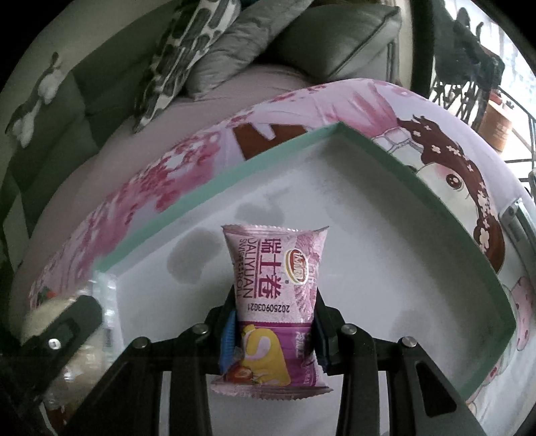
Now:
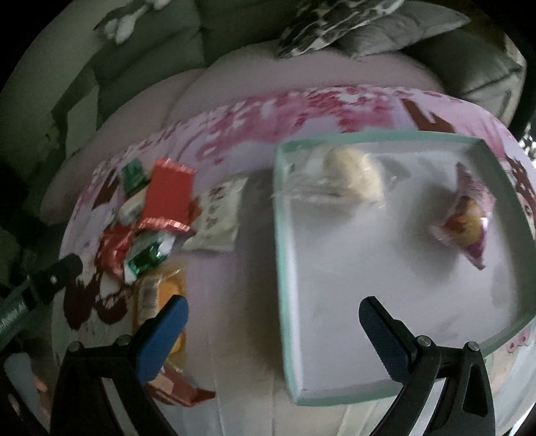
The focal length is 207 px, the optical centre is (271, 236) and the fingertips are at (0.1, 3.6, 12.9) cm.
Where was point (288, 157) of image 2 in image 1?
[112, 271]
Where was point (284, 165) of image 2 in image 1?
[106, 282]
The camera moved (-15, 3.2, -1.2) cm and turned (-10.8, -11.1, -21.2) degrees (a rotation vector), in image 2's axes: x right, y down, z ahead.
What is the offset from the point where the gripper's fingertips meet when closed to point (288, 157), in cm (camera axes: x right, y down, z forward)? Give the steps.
In image 1: (112, 271)
Lens distortion: too large to triangulate
Depth by eye ≈ 19.1 cm
Right of the camera ≈ 1.6 cm
Down from the camera ≈ -7.8 cm
Offset = (right, down, depth) − fingertips = (1.6, -7.8, 19.1) − (0.1, 3.6, 12.9) = (1.5, -11.4, 6.2) cm
If I closed now, would that point be between the fingertips? no
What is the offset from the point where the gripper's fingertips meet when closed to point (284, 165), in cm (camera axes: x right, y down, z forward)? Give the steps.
In image 1: (106, 282)
Lens distortion: too large to triangulate
Depth by eye ≈ 18.3 cm
Right of the camera ≈ 1.1 cm
Down from the camera ≈ -6.6 cm
Offset = (right, down, depth) − fingertips = (1.1, -6.6, 18.3) − (0.1, 3.6, 12.9) = (1.0, -10.2, 5.4) cm
If I closed now, would that point be between the fingertips? no
